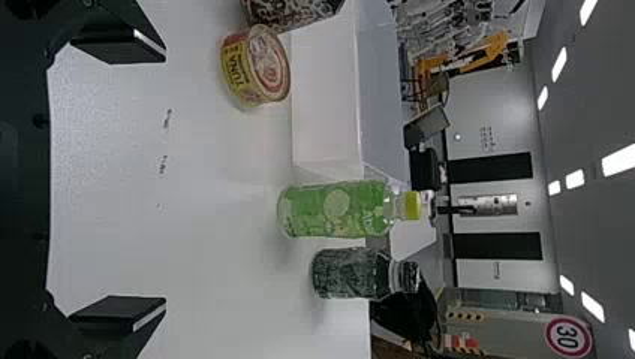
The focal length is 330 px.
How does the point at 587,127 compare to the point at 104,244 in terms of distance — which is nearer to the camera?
the point at 104,244

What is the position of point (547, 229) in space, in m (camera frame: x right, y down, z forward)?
(5.037, 1.160, 7.228)

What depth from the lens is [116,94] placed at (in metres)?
0.21

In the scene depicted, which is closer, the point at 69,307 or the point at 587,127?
the point at 69,307

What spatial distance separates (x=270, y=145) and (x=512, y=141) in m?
8.46

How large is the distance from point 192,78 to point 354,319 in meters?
0.46

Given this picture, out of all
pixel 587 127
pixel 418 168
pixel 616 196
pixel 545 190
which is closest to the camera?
pixel 418 168

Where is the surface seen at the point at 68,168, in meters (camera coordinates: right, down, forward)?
(-0.146, -0.006, 0.185)

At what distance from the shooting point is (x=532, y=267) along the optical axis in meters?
7.36

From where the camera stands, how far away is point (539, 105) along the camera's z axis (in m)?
7.25

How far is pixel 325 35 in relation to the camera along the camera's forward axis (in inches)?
15.98

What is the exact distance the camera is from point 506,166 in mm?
7560

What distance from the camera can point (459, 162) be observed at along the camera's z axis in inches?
315.11

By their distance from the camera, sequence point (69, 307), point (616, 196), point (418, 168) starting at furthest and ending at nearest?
point (616, 196) → point (418, 168) → point (69, 307)

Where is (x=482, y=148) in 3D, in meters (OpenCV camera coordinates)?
(3.847, -0.701, 7.770)

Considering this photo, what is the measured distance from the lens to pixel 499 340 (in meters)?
6.69

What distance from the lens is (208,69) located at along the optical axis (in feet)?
0.97

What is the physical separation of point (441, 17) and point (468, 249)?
589.2 centimetres

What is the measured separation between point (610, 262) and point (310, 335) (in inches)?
246.66

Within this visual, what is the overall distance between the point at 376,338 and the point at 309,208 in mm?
1472

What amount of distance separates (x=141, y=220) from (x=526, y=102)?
8.79 meters

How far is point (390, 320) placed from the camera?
1699 millimetres

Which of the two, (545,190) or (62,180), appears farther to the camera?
(545,190)
